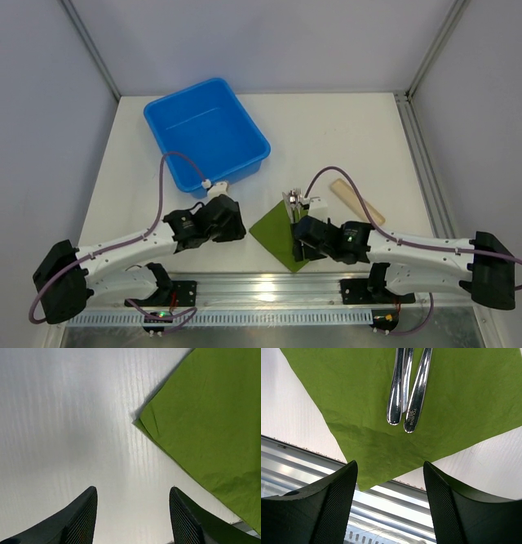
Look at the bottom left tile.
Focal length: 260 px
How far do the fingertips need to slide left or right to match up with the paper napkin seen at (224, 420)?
The horizontal offset in the image from the tool tip to the paper napkin seen at (224, 420) is 3.2 in right.
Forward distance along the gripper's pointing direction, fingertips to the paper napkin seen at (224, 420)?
To be level with the paper napkin seen at (224, 420), the gripper must still advance 3.6 in.
